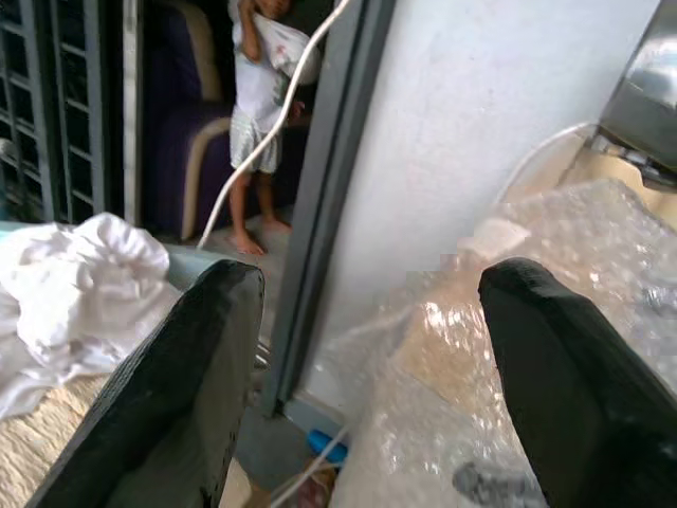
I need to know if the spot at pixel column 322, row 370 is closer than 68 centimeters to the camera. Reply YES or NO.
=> NO
